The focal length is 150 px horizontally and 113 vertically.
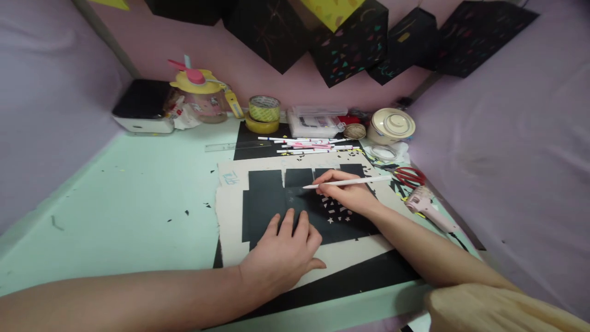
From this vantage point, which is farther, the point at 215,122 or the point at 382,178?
the point at 215,122

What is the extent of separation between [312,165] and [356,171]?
0.115 meters

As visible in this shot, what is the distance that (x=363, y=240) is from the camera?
278 millimetres

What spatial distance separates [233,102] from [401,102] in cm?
51.6

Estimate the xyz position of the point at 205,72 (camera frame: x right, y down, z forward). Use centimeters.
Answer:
(-19.9, -26.8, 31.9)

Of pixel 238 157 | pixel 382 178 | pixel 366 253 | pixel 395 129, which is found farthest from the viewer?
pixel 395 129

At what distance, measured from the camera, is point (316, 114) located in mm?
436

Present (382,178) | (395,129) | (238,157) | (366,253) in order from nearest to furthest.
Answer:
1. (382,178)
2. (366,253)
3. (238,157)
4. (395,129)

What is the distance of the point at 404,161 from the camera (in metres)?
0.475

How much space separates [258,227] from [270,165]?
16.9cm

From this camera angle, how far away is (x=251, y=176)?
1.030 ft

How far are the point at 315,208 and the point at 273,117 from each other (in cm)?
31.7

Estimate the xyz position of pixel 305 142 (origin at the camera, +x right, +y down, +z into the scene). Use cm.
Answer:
(2.0, -8.7, 41.4)

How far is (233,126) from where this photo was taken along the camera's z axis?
42.4cm

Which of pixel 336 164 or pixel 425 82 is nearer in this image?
pixel 336 164

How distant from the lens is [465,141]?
1.140 feet

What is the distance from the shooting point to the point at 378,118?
442 mm

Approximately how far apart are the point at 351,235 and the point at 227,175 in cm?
29.3

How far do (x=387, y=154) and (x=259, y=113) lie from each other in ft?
1.329

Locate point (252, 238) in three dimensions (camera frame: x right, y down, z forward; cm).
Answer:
(-7.6, 15.9, 24.4)

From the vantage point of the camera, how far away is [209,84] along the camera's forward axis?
0.319 m

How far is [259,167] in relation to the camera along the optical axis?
1.122 feet

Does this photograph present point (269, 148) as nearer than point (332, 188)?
No
